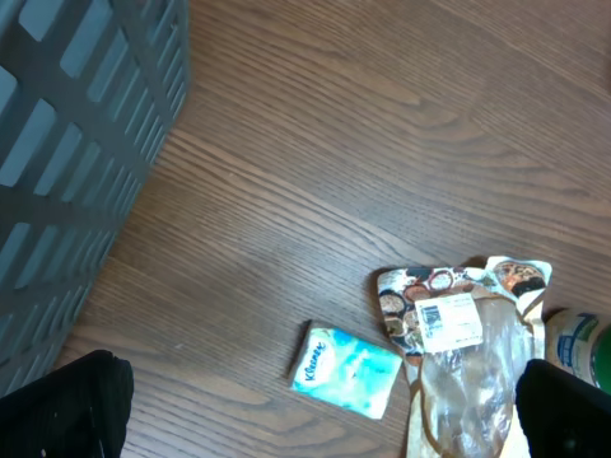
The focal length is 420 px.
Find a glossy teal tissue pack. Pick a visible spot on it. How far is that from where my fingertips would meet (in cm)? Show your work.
Where the fingertips would meet: at (315, 376), depth ≈ 9.5 cm
Glossy teal tissue pack: at (345, 369), depth ≈ 30.9 cm
Ahead = object depth − fingertip depth = 30.9 − 9.5 = 21.4 cm
Right of the fingertips ≈ 2.0 cm
Down from the fingertips ≈ 7.1 cm
Straight-line distance = √(ahead² + right² + down²) = √(21.4² + 2.0² + 7.1²) = 22.6 cm
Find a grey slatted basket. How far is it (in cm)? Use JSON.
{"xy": [51, 76], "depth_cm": 11.9}
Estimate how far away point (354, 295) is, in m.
0.344
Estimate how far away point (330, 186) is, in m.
0.347
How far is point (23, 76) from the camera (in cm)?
10.6
